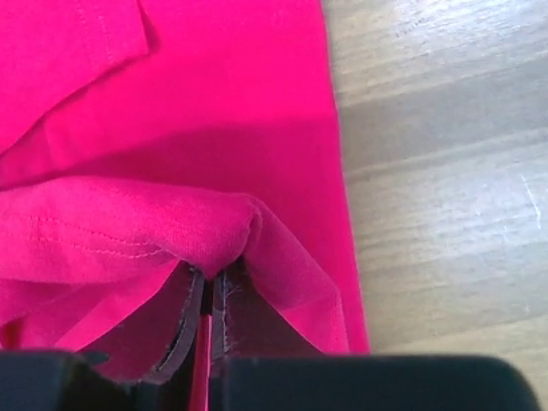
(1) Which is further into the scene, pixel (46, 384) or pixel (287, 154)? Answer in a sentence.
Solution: Pixel (287, 154) is the farther one.
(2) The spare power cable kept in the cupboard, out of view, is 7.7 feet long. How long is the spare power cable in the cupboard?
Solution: 7.7 feet
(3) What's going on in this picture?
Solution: A dark gripper is pinching a fold of bright pink, stitched fabric that lies on a wood-grain surface.
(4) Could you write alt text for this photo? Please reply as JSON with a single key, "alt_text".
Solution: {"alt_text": "A dark gripper holding a fold of bright pink fabric above a wood-grain surface"}
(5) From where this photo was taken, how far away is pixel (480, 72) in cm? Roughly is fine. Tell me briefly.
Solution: Approximately 19 centimetres.
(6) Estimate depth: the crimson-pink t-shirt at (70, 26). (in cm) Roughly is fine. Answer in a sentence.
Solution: The crimson-pink t-shirt at (70, 26) sits about 19 centimetres away.
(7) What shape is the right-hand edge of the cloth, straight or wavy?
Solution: Mostly straight
